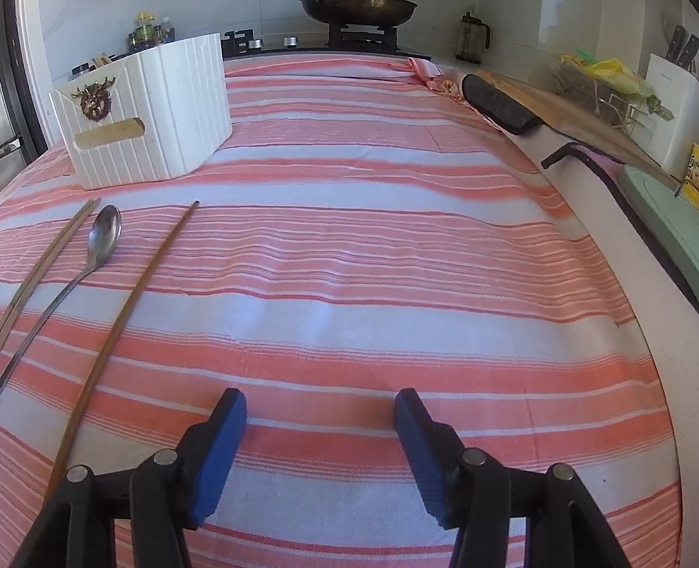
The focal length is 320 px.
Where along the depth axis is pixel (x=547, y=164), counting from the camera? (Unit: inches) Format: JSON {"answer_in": 9.1}
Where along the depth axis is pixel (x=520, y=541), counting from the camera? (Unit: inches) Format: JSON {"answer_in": 3.0}
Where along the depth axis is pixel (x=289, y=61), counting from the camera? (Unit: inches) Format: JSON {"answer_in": 20.2}
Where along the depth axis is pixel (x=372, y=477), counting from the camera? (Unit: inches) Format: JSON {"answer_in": 3.9}
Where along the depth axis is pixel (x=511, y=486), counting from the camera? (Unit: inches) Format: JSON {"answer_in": 2.5}
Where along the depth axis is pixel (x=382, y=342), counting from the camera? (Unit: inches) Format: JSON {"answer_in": 5.5}
